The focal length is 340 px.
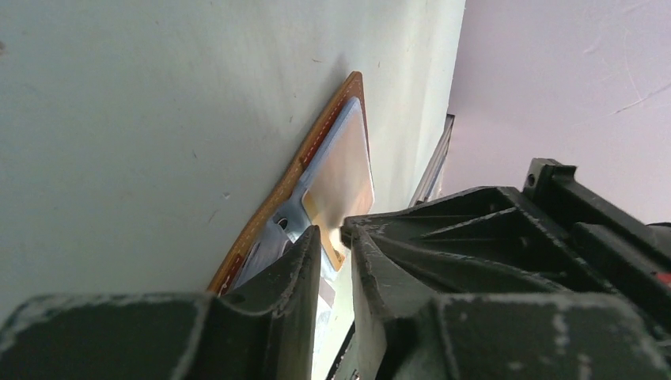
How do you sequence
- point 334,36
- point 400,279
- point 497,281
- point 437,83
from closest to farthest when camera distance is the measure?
point 400,279
point 497,281
point 334,36
point 437,83

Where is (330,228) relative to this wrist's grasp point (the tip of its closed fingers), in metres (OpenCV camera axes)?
(-0.002, 0.001, 0.023)

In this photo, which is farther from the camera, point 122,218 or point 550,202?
point 550,202

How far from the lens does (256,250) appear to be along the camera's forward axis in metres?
0.12

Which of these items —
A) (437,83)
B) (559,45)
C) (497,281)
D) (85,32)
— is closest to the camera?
(85,32)

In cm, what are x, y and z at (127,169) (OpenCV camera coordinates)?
(-4.7, -0.5, 7.5)

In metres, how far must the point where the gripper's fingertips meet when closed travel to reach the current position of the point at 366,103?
0.09

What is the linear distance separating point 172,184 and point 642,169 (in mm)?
674

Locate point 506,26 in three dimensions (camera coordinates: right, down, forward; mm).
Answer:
(241, -236, 482)

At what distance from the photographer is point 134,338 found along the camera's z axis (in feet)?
0.10

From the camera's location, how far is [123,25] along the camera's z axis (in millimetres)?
66

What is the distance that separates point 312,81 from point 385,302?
0.10m

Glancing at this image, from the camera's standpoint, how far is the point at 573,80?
1.602 ft

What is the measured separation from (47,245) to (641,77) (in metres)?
0.62

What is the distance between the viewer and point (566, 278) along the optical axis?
0.391 ft

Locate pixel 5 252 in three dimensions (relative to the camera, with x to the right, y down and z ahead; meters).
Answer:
(-0.058, 0.011, 0.059)

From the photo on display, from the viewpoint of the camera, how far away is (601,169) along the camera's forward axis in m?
0.55

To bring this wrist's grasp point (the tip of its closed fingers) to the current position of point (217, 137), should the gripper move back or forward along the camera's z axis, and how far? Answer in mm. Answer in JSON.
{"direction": "back", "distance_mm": 51}

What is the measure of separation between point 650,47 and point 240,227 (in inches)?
22.27

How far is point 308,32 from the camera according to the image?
126 mm

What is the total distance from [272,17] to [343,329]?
256 mm

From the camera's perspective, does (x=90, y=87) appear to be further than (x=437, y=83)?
No

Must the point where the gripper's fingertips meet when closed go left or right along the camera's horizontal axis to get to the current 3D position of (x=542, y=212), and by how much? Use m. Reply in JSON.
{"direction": "right", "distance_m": 0.091}

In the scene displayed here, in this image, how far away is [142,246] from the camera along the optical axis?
0.277ft

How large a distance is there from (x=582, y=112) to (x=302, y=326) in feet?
1.93

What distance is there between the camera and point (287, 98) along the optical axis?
0.12 m

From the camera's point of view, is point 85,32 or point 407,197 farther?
point 407,197
